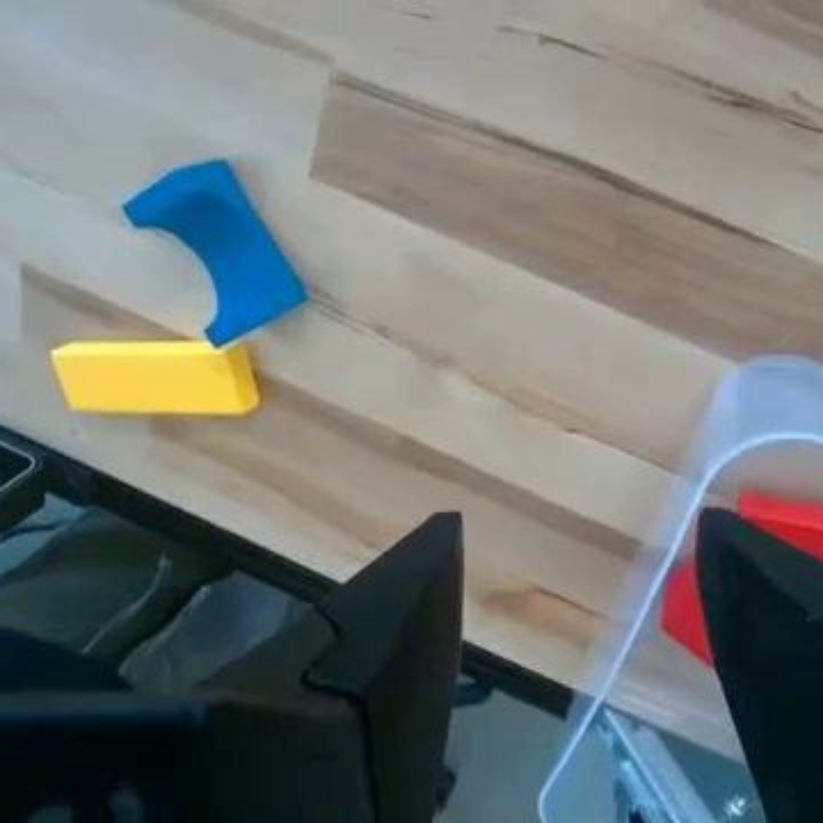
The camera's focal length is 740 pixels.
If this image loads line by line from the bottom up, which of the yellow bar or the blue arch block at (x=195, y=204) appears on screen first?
the yellow bar
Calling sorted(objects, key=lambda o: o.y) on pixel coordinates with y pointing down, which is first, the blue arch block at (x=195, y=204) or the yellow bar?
the blue arch block
